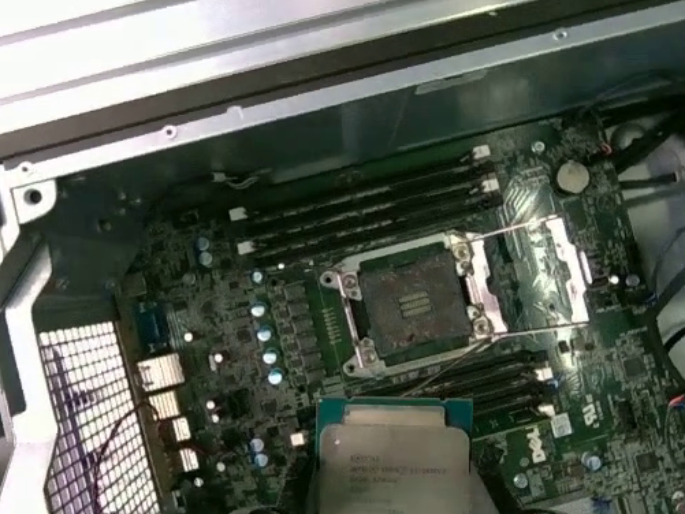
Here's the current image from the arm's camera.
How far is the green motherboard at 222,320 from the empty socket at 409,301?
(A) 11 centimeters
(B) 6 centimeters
(A)
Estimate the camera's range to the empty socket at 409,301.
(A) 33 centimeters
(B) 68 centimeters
(A)
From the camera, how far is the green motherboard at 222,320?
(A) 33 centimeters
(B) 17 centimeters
(A)
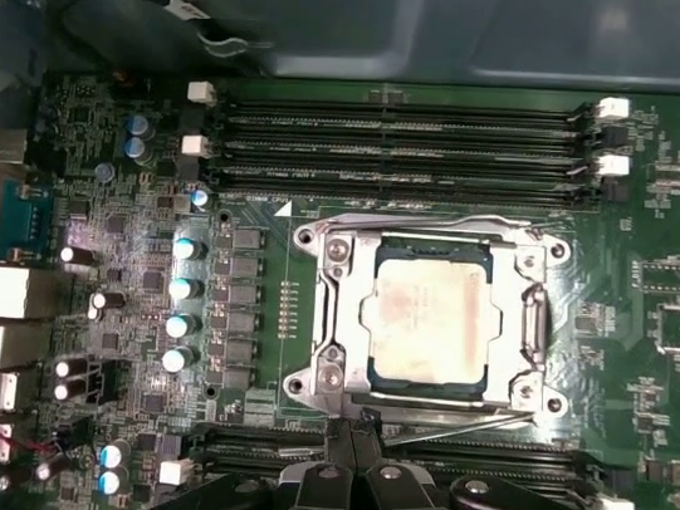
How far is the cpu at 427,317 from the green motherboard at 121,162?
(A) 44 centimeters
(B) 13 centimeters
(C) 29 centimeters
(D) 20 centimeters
(B)
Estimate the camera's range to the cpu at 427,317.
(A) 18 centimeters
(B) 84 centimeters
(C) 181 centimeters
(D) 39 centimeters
(A)
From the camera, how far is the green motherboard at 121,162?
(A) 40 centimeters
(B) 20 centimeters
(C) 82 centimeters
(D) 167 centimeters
(B)
